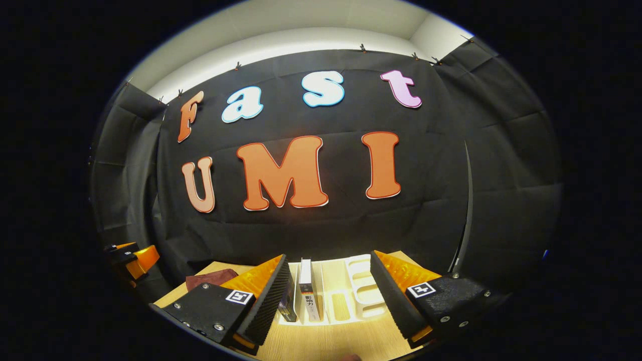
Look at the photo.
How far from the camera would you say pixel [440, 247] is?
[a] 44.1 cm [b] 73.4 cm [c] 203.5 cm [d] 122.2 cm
b

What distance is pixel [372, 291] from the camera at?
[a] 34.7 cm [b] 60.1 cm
a

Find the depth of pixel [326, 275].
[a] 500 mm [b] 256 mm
a

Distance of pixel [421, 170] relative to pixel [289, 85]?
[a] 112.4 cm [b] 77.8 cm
b

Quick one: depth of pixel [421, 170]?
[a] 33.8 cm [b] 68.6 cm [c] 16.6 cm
b

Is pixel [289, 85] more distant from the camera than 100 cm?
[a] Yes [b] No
b

